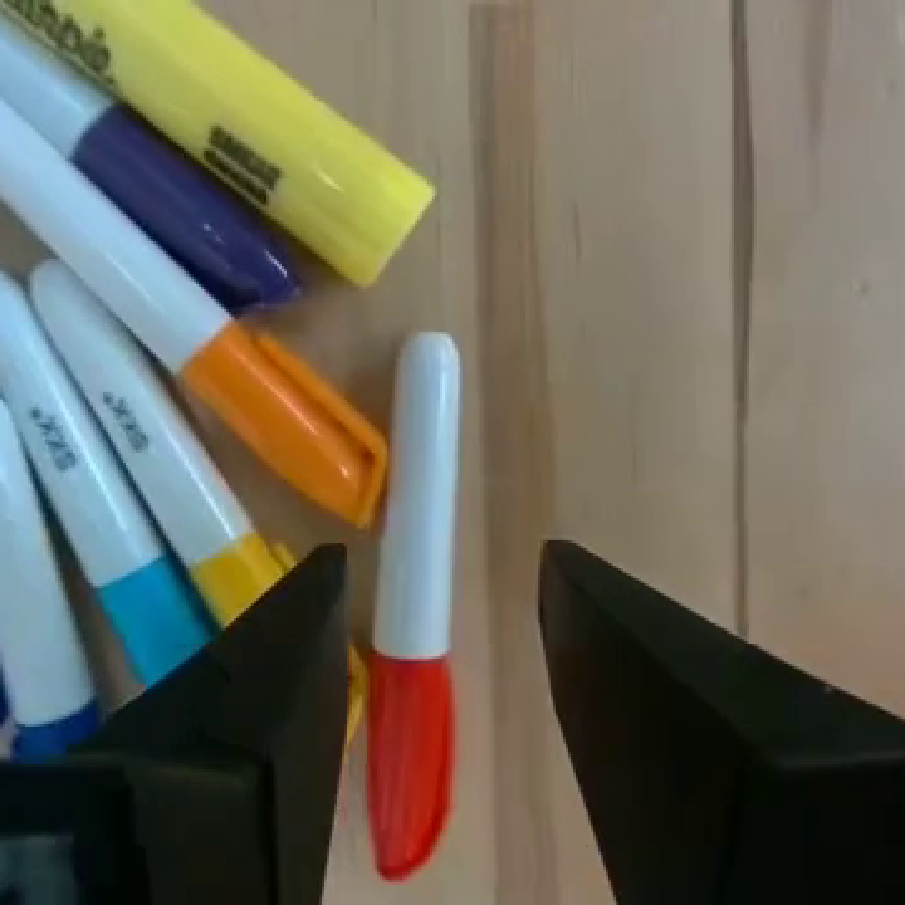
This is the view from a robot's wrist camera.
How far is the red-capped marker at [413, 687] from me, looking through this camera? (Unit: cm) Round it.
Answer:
roughly 13 cm
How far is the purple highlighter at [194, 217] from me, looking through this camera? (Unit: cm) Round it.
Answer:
roughly 12 cm
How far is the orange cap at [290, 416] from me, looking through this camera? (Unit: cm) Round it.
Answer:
roughly 13 cm
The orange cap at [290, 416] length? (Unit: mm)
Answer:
roughly 35 mm
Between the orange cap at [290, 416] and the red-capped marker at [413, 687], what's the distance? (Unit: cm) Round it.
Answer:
roughly 5 cm
